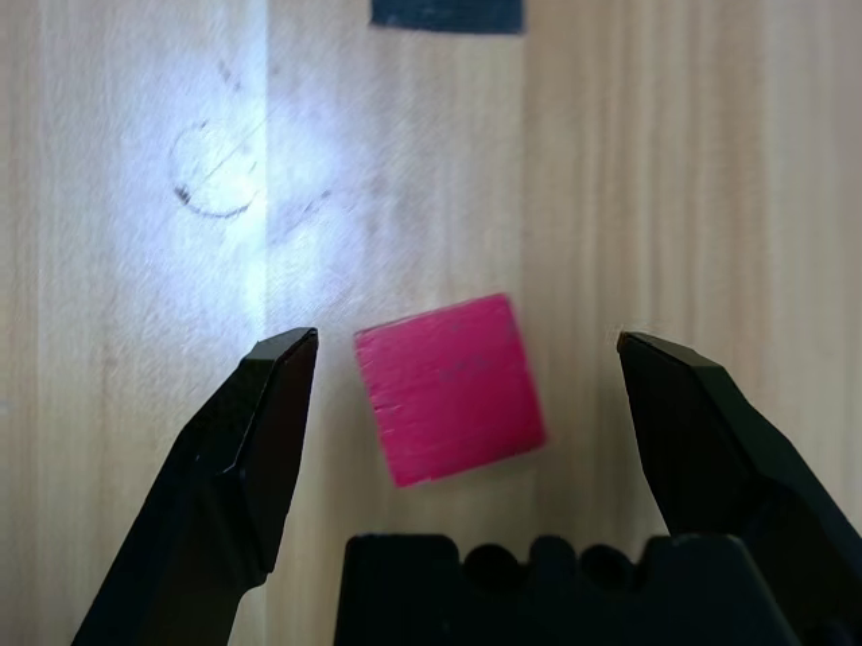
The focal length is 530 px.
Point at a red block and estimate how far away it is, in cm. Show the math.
Location: (447, 380)
Edges: (428, 313), (472, 466)
Size in the image = sqrt((472 - 428)**2 + (466 - 313)**2) = 159 px
Real size ~ 4.9 cm
Depth = focal length * real size / size in the image = 530 * 4.9 / 159 = 16.3 cm
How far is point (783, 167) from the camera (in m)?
0.17
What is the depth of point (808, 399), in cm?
17.1
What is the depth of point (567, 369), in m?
0.17
